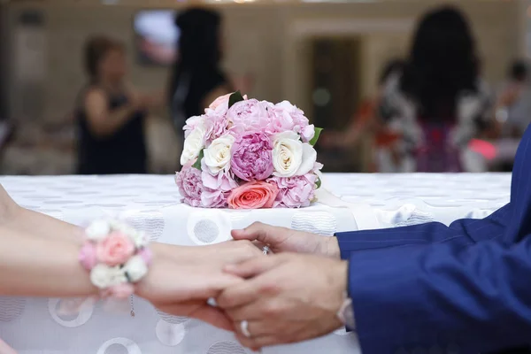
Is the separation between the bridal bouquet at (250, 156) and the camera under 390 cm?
yes

